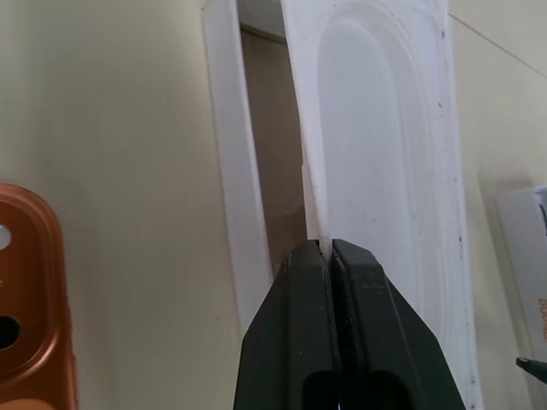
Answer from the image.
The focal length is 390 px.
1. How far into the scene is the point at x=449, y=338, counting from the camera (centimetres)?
About 16.6 centimeters.
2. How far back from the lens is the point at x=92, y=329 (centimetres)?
About 11.3 centimeters.
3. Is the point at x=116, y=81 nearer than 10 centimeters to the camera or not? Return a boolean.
False
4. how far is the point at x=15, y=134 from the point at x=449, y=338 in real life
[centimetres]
About 17.9 centimeters.
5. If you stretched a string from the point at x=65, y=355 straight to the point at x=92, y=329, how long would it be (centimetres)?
About 1.0 centimeters.
